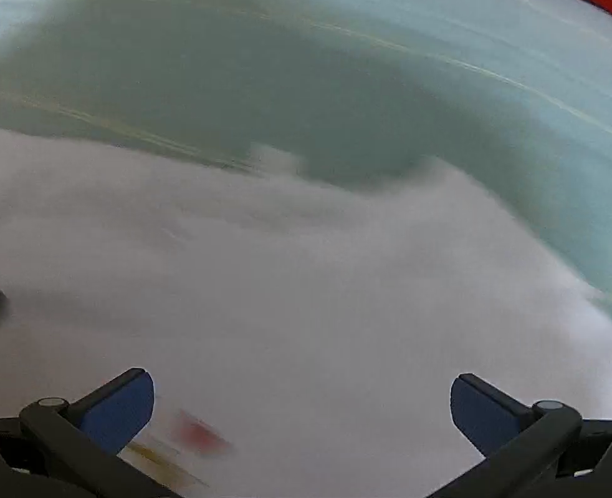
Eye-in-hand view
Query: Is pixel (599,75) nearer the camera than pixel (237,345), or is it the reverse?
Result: Pixel (237,345).
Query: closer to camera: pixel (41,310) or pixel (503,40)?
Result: Pixel (41,310).
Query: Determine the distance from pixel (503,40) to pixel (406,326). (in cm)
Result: 25.3 cm.
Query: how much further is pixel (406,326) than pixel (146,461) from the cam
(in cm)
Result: 3.0 cm.
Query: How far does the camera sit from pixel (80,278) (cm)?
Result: 21.2 cm.
